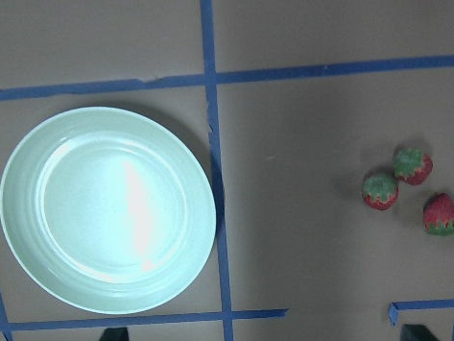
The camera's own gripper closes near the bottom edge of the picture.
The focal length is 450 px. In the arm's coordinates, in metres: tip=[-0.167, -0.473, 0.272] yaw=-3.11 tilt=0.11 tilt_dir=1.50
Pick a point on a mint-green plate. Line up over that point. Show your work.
Mint-green plate: pixel (107, 208)
Where the gripper would land: (253, 180)
Offset right in the picture ≈ -0.139 m
Offset up in the picture ≈ -0.026 m
Picture right, in the arm's axes = (cos(yaw), sin(yaw)) = (cos(-3.11), sin(-3.11)) = (-1.000, -0.032)
Picture up, in the arm's axes = (-sin(yaw), cos(yaw)) = (0.032, -1.000)
Move = offset right * picture right + offset up * picture up = -0.139 * (-1.000, -0.032) + (-0.026) * (0.032, -1.000) = (0.138, 0.030) m
Goal = tip + move = (-0.167, -0.473) + (0.138, 0.030) = (-0.029, -0.443) m
Distance to move = sqrt(0.138^2 + 0.030^2) = 0.141 m
Lined up already (within 0.02 m)? 0.141 >= 0.02, so no
